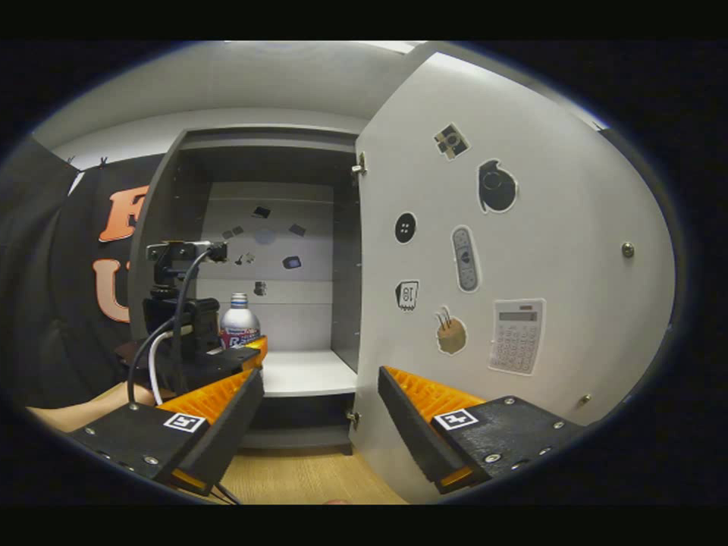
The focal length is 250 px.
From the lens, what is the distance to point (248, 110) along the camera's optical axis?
1.236 metres

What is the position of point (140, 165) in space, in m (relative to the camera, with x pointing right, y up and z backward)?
(-1.019, 0.616, -0.661)

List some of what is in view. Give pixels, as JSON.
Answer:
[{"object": "table", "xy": [302, 478]}, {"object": "open door", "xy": [544, 258]}, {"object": "cabinet door", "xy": [551, 227]}]

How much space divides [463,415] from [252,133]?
58.3cm

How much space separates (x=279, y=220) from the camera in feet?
2.111

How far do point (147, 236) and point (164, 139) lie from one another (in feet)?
4.954

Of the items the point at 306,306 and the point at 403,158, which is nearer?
the point at 403,158

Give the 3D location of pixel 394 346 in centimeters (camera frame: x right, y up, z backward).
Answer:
(4.1, -10.3, -28.7)

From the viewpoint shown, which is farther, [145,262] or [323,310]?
[323,310]

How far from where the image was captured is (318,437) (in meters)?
0.465

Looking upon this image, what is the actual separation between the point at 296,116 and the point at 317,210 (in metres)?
1.349

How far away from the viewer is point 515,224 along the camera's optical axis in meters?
0.140

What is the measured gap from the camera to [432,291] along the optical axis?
0.748 feet

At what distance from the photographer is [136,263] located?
0.251 meters

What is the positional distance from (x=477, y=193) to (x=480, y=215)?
21mm

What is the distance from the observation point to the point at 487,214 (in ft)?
0.534

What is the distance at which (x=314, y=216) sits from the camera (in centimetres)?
67.8

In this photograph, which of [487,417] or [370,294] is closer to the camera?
[487,417]
